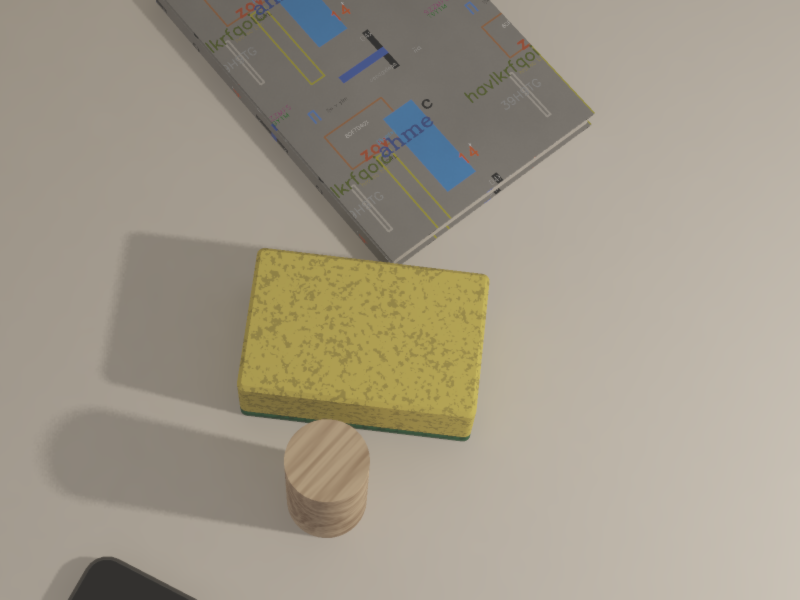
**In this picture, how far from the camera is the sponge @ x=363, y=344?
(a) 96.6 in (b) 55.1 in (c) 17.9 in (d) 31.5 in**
d

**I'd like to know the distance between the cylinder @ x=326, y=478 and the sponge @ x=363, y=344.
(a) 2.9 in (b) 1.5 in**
a

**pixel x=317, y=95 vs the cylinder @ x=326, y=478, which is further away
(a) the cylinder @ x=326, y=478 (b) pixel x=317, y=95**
b

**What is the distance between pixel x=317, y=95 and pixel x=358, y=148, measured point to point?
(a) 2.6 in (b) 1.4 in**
b

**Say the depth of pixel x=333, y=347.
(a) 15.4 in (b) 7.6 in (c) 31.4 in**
c

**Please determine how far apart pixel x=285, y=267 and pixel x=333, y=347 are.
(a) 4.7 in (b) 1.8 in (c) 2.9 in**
b

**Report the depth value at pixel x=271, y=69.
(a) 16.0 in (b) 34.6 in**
b

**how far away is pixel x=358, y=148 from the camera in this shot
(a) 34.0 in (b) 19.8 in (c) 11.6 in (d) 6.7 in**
a

